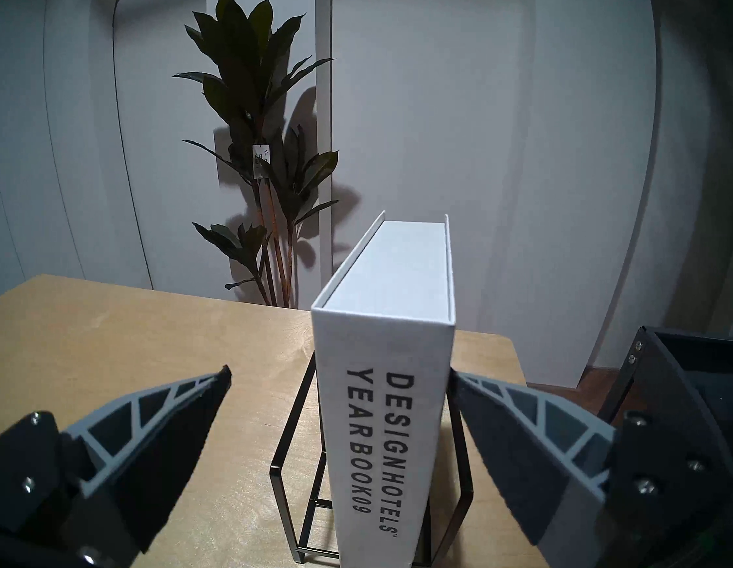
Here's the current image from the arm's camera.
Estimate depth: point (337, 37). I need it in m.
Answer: 1.25 m
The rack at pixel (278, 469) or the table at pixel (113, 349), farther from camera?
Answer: The table
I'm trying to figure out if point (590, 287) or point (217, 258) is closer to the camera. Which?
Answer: Point (590, 287)
